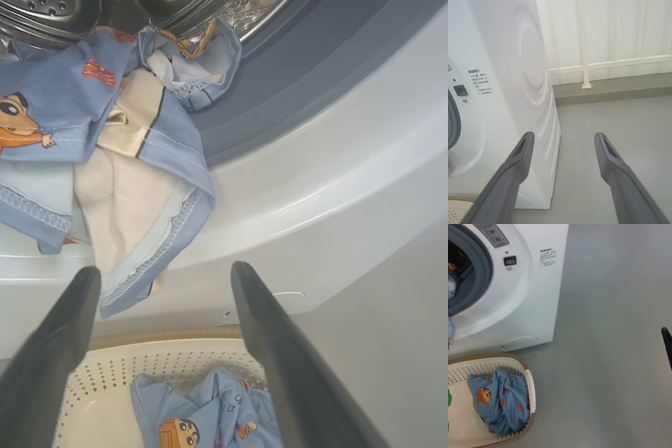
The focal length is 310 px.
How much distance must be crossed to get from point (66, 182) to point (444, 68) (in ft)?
0.686

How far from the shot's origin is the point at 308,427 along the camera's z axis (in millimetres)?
56

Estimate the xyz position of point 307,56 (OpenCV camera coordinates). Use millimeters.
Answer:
(43, -88, 171)

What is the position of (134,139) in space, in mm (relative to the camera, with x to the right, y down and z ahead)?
(-45, -43, 152)

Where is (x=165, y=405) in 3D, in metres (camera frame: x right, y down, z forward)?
(-0.066, 0.210, 0.333)

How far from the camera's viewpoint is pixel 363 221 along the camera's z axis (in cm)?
25.8

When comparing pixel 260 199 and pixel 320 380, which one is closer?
pixel 320 380

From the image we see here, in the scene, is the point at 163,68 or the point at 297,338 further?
the point at 163,68

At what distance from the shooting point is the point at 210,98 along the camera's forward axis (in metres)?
0.188

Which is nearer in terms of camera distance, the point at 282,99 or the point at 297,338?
the point at 297,338

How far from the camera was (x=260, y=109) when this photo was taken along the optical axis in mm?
172

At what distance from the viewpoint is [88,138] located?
0.144 metres

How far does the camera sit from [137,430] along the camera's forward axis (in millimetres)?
343

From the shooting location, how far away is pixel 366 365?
482 millimetres

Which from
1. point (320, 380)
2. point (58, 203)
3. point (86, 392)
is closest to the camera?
point (320, 380)

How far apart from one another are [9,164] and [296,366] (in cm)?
14.7

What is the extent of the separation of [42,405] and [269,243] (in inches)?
8.06

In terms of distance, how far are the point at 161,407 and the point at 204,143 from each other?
308mm

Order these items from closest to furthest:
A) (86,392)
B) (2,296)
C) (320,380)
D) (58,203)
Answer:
(320,380)
(58,203)
(2,296)
(86,392)

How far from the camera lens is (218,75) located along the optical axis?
187 mm

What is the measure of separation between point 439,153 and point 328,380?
0.199m

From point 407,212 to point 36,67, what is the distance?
0.921 feet

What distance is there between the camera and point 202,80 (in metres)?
0.183
